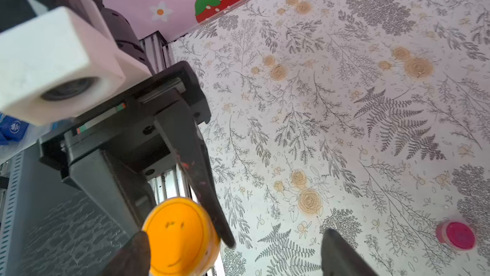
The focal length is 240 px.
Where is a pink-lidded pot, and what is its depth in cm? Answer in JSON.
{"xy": [455, 233], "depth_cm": 31.9}
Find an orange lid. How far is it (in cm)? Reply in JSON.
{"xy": [179, 228], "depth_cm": 10.7}
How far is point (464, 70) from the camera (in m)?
0.429
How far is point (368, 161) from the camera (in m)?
0.417
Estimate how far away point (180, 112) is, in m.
0.141
